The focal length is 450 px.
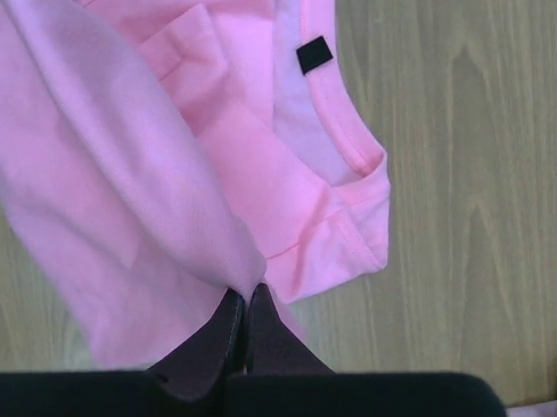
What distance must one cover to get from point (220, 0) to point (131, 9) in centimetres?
5.3

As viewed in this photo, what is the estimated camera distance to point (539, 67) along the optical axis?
12.45 inches

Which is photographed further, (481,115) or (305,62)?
(481,115)

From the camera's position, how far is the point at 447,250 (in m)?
0.317

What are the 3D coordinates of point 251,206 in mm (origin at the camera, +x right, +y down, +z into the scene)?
(-17, -1, 280)

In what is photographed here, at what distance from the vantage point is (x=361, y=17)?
11.58 inches

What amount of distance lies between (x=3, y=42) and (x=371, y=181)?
8.66 inches

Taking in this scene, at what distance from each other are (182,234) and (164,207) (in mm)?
11

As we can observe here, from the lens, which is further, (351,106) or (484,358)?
(484,358)

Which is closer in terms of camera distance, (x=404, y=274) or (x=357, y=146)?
(x=357, y=146)

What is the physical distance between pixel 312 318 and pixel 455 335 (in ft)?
0.356

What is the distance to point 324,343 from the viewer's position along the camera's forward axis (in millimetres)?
308

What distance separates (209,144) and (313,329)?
0.471ft

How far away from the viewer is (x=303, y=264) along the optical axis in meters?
0.284

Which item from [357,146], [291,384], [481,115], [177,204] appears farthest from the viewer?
[481,115]

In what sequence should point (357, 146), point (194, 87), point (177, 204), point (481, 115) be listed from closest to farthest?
point (177, 204) → point (194, 87) → point (357, 146) → point (481, 115)

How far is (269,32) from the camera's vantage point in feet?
0.889

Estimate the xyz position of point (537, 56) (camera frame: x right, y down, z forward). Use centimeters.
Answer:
(17.8, -10.4, 31.5)

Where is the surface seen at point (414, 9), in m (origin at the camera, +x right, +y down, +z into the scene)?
(0.088, -0.129, 0.299)

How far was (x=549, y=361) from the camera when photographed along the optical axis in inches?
13.30

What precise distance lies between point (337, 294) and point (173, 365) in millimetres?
236

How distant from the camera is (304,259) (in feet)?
0.931

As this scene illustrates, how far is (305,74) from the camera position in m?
0.280
